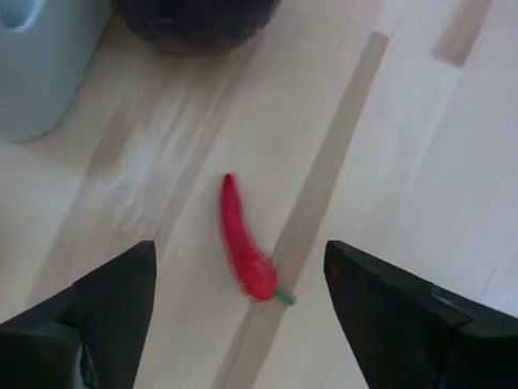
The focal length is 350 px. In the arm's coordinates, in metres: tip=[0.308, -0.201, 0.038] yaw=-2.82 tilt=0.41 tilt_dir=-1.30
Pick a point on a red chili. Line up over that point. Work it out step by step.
Red chili: pixel (245, 243)
Where the gripper would land: (231, 249)
Offset right in the picture ≈ 0.006 m
Offset up in the picture ≈ 0.002 m
Picture right, in the arm's axes = (cos(yaw), sin(yaw)) = (cos(-2.82), sin(-2.82)) = (-0.949, -0.316)
Picture up, in the arm's axes = (-sin(yaw), cos(yaw)) = (0.316, -0.949)
Move = offset right · picture right + offset up · picture up = 0.006 · (-0.949, -0.316) + 0.002 · (0.316, -0.949) = (-0.005, -0.004) m
Goal = tip + move = (0.308, -0.201) + (-0.005, -0.004) = (0.303, -0.205) m
Distance to move = √((-0.005)² + (-0.004)²) = 0.006 m
Lined up to begin with (within 0.02 m)? 0.006 < 0.02, so yes
